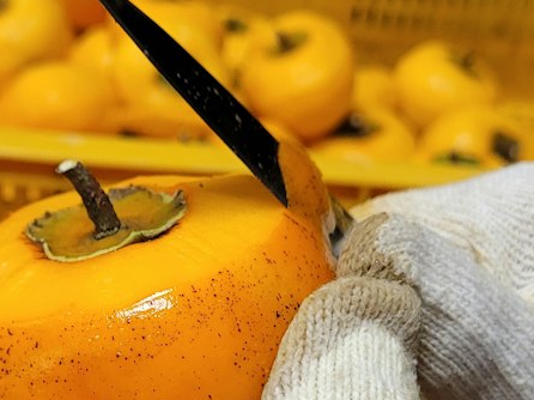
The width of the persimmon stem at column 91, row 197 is 5 millimetres.
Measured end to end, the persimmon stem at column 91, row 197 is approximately 17 millimetres.
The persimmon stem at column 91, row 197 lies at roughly 327 millimetres from the camera.
